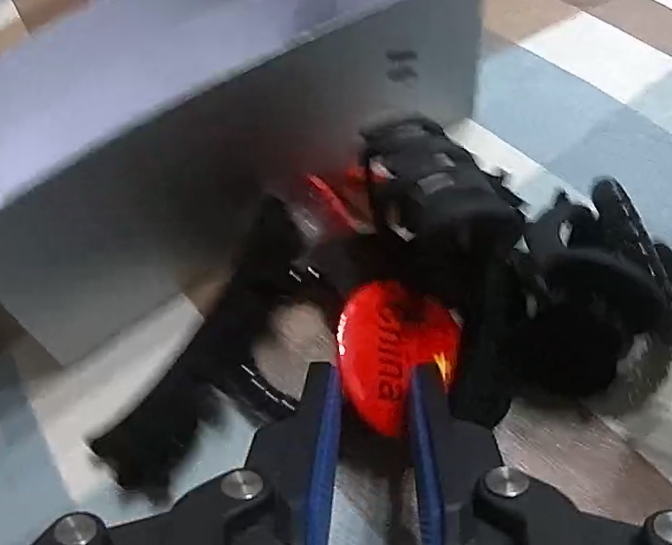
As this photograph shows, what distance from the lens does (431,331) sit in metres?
0.127

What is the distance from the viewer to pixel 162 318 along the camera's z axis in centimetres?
16.6

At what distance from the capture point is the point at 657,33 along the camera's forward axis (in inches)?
9.58

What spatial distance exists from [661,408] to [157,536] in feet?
0.431

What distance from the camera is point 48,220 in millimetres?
121

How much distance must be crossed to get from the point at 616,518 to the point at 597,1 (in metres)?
0.283

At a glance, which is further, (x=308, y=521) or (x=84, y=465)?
(x=84, y=465)

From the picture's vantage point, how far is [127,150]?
0.124 m

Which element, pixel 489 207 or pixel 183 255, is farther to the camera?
pixel 183 255

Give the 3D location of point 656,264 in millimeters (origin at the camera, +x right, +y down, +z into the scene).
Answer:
(83, -1, 124)

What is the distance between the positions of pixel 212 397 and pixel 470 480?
8.7cm

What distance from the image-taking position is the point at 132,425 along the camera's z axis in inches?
5.19

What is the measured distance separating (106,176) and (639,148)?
192 millimetres

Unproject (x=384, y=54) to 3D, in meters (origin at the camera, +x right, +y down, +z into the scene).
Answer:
(0.014, -0.067, 0.158)

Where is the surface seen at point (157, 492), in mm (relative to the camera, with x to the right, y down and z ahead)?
(-49, 59, 133)

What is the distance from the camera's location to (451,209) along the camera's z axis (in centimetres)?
11.9

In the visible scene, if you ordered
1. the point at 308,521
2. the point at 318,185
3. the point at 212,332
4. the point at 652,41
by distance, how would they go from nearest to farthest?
the point at 308,521 < the point at 212,332 < the point at 318,185 < the point at 652,41

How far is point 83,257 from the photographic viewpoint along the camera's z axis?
13.5 centimetres

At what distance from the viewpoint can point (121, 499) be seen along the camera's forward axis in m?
0.132

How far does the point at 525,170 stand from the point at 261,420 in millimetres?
127

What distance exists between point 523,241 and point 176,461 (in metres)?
0.107

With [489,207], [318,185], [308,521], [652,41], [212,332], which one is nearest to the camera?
[308,521]

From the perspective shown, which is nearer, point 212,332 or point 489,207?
point 489,207
